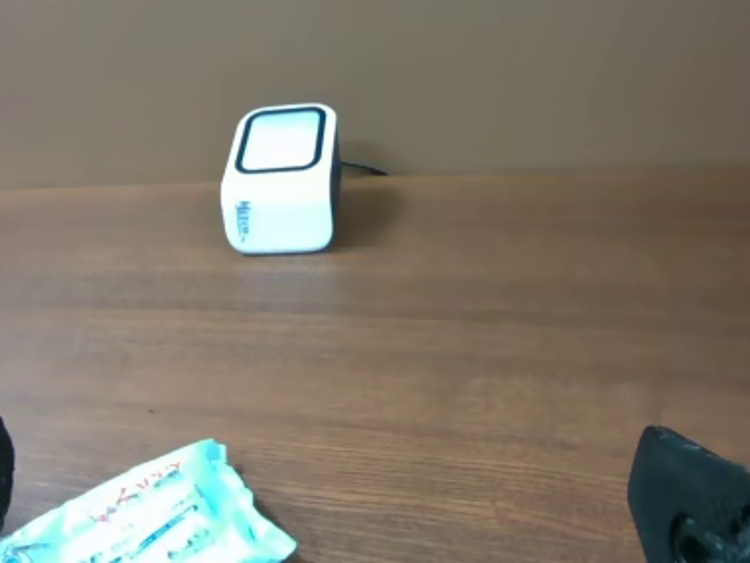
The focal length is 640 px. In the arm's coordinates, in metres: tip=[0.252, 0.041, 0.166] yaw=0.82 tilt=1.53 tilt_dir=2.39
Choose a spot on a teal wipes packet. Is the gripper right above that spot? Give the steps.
Teal wipes packet: pixel (141, 524)
Going straight down, the gripper lands: below the picture
Gap right in the picture ≈ -0.097 m
Gap up in the picture ≈ 0.114 m
Picture right, in the arm's axes = (cos(yaw), sin(yaw)) = (cos(0.82), sin(0.82)) = (0.682, 0.731)
Picture up, in the arm's axes = (-sin(yaw), cos(yaw)) = (-0.731, 0.682)
Move = gap right × picture right + gap up × picture up = -0.097 × (0.682, 0.731) + 0.114 × (-0.731, 0.682) = (-0.149, 0.007) m
Goal = tip + move = (0.252, 0.041) + (-0.149, 0.007) = (0.103, 0.048) m
Distance to move = √((-0.149)² + 0.007²) = 0.149 m
Lined up (within 0.02 m)? 0.149 ≥ 0.02, so no
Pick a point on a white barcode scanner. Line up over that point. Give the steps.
White barcode scanner: pixel (283, 178)
Going straight down, the gripper lands: below the picture
Gap right in the picture ≈ -0.048 m
Gap up in the picture ≈ 0.394 m
Picture right, in the arm's axes = (cos(yaw), sin(yaw)) = (cos(0.82), sin(0.82)) = (0.682, 0.731)
Picture up, in the arm's axes = (-sin(yaw), cos(yaw)) = (-0.731, 0.682)
Move = gap right × picture right + gap up × picture up = -0.048 × (0.682, 0.731) + 0.394 × (-0.731, 0.682) = (-0.321, 0.234) m
Goal = tip + move = (0.252, 0.041) + (-0.321, 0.234) = (-0.069, 0.275) m
Distance to move = √((-0.321)² + 0.234²) = 0.397 m
Lined up before moving (within 0.02 m)? 0.397 ≥ 0.02, so no
